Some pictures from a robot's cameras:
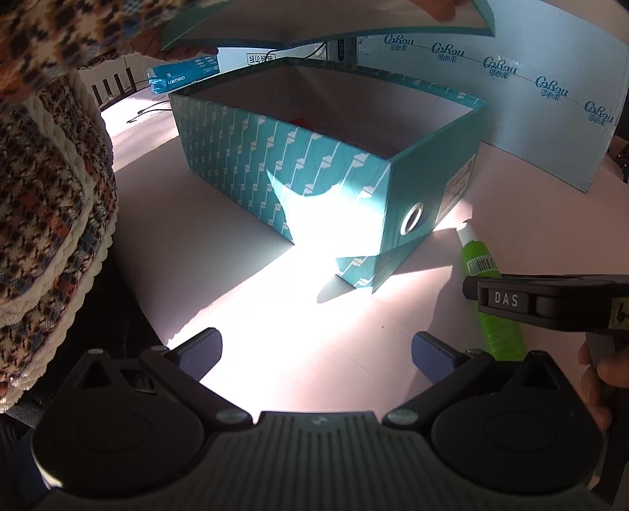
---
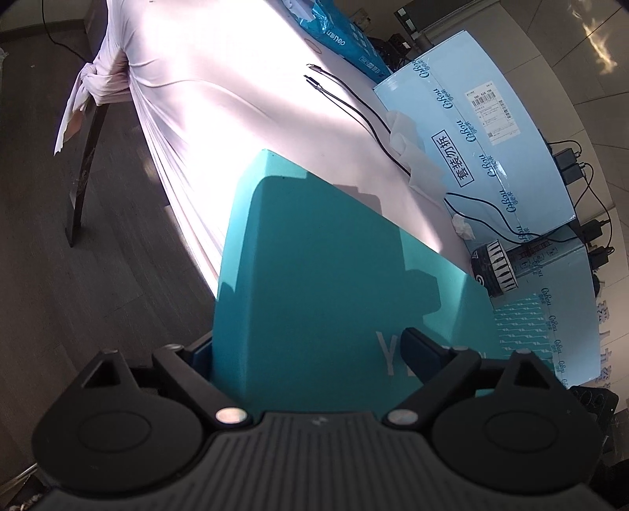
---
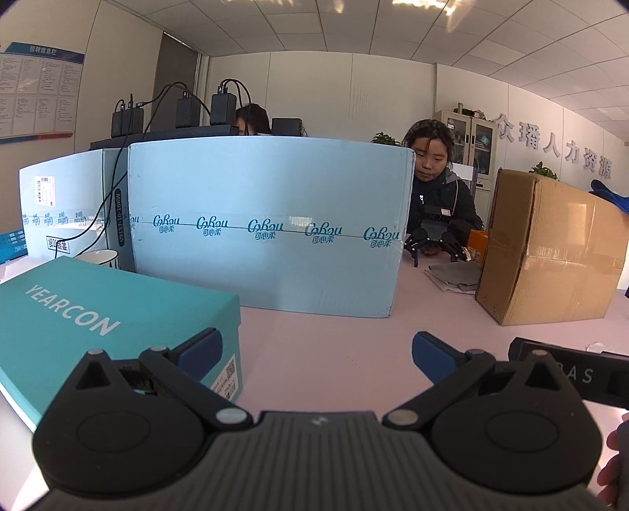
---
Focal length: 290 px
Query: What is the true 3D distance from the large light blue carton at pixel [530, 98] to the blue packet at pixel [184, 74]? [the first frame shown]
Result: About 925 mm.
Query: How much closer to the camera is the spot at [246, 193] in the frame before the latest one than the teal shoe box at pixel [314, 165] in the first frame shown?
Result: 50 mm.
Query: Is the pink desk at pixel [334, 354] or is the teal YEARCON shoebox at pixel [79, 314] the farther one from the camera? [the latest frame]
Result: The pink desk.
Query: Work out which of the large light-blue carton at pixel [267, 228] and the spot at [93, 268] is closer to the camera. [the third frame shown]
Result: The spot at [93, 268].
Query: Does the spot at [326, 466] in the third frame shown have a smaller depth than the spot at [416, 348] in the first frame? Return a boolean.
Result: True
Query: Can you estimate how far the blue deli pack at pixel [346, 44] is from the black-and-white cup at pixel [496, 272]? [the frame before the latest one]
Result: About 537 mm.
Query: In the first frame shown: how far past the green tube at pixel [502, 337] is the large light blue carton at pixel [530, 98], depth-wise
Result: About 129 mm.
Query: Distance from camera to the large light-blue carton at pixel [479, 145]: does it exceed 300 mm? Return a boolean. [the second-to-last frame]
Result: True
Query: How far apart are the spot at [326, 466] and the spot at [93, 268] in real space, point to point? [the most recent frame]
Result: About 352 mm.
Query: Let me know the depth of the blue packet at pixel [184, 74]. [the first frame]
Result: About 724 mm.
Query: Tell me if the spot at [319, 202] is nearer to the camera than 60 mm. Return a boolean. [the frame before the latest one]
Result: False
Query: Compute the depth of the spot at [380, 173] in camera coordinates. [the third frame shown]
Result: About 389 mm.
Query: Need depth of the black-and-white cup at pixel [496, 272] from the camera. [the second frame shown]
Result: About 464 mm.
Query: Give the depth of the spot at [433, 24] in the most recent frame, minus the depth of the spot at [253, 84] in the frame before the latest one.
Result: 1791 mm.
